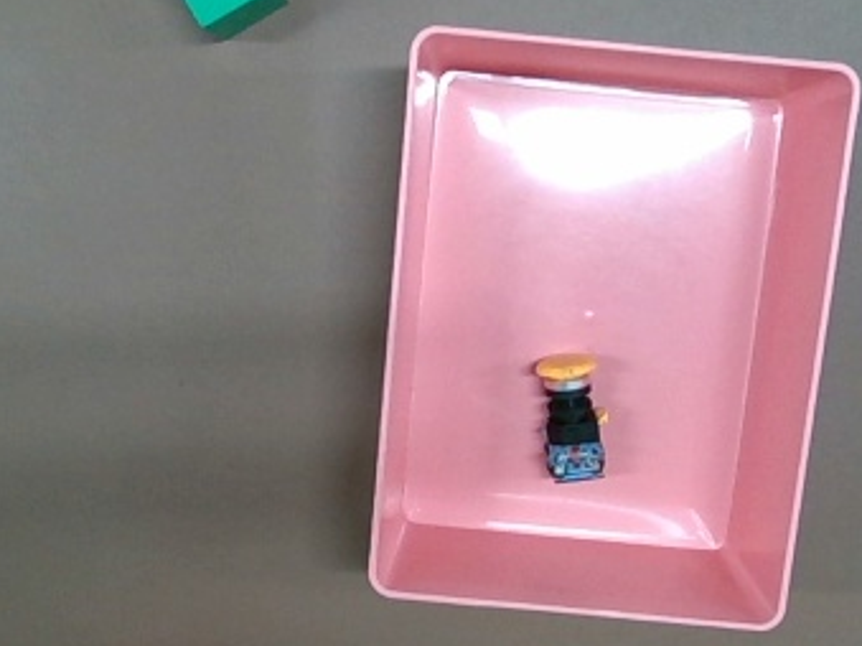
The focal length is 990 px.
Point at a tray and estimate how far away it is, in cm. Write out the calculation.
Pixel: (403, 349)
Edge pixels: (585, 613), (636, 46)
Span in pixels = √((636 − 585)² + (613 − 46)²) = 569 px
Physical span ≈ 32.6 cm
Distance from the camera = focal length × physical span ÷ span in pixels = 990 × 32.6 ÷ 569 = 56.7 cm
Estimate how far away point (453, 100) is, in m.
0.620
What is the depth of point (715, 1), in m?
0.609
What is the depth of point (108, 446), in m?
0.662
